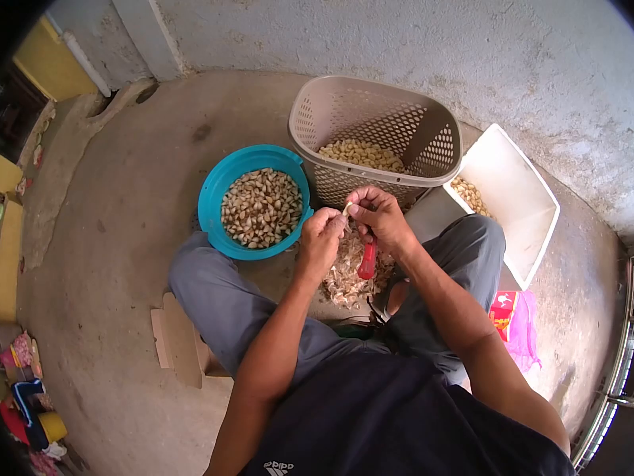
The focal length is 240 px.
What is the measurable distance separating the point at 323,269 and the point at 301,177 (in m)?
0.512

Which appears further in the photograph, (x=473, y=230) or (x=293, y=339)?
(x=473, y=230)

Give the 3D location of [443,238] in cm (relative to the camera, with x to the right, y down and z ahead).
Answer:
(28.2, -0.1, 48.9)

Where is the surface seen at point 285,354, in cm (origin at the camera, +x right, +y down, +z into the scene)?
(-5.2, 18.5, 35.7)

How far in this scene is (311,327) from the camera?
0.472 m

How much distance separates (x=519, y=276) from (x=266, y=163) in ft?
3.032

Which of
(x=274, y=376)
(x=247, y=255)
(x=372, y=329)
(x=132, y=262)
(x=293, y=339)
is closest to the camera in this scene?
(x=274, y=376)

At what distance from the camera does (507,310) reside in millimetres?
574

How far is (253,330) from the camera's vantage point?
403 millimetres

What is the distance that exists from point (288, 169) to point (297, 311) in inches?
23.69

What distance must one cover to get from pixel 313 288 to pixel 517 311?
0.750 m

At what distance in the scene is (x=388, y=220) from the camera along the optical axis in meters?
0.387

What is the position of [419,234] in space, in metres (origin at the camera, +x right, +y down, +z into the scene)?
(0.356, -0.015, 0.794)

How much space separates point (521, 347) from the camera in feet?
1.851

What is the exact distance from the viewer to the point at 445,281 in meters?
0.367

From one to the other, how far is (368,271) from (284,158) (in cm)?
51.8

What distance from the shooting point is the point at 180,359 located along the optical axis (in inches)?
32.82

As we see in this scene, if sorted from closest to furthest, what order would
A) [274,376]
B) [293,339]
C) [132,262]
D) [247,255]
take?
1. [274,376]
2. [293,339]
3. [247,255]
4. [132,262]

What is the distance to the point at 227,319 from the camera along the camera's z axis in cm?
38.7

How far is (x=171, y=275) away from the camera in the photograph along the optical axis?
15.78 inches

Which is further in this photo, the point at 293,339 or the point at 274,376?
the point at 293,339

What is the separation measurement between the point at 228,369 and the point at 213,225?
19.99 inches

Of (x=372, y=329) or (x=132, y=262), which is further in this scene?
(x=132, y=262)
